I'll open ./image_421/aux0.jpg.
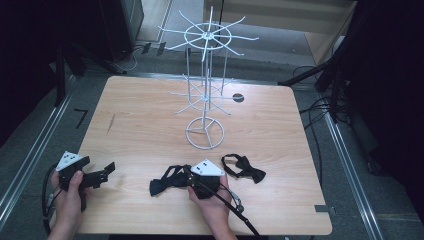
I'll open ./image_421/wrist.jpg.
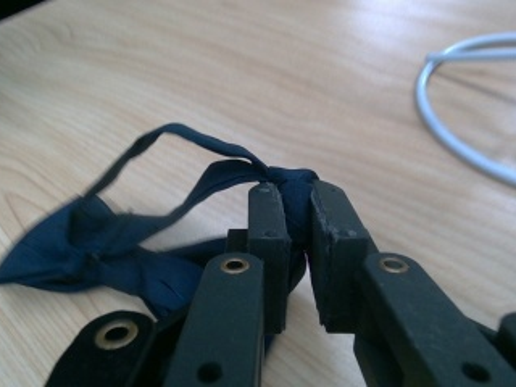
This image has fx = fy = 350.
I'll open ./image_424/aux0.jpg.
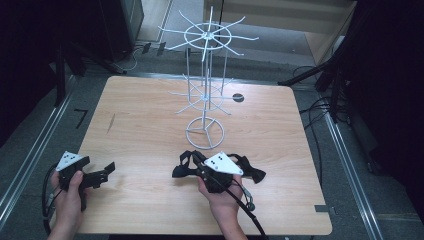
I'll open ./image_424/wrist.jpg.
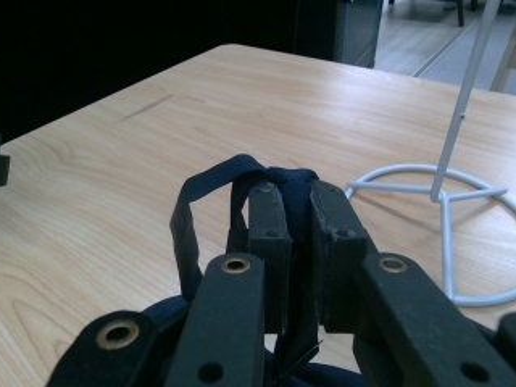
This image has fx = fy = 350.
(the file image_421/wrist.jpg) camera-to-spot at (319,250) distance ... 0.083m
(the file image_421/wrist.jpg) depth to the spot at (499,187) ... 0.153m
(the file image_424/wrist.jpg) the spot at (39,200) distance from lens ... 0.302m
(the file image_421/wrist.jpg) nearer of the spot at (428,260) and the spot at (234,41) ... the spot at (428,260)
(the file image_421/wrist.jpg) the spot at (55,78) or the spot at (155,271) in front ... the spot at (155,271)
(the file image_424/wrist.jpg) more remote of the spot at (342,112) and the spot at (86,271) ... the spot at (342,112)
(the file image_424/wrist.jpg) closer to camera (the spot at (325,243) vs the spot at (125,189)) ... the spot at (325,243)
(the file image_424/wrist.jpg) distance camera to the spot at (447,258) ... 0.208m
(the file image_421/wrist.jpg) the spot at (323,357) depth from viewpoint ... 0.117m
